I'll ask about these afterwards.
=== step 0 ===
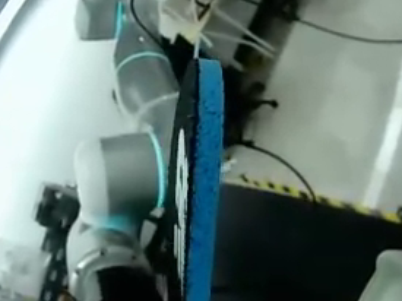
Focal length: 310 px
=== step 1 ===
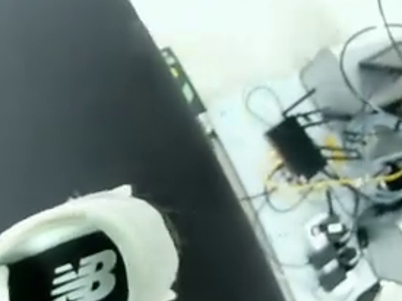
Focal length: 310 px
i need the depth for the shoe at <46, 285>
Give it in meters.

0.17 m.

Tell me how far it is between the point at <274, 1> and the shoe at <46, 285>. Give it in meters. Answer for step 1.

1.37 m.

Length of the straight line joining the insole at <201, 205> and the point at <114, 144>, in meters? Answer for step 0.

0.30 m.

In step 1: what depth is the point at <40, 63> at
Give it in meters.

0.25 m.

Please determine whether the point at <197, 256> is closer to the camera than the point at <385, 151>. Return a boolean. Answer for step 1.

True

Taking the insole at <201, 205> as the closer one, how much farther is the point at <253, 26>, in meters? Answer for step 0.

3.43 m.

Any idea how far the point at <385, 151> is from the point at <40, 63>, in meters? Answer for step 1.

0.99 m.

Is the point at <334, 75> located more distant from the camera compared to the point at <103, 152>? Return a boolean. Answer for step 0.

True

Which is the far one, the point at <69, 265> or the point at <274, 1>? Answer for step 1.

The point at <274, 1>.

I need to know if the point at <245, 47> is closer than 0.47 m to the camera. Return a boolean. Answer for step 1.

False

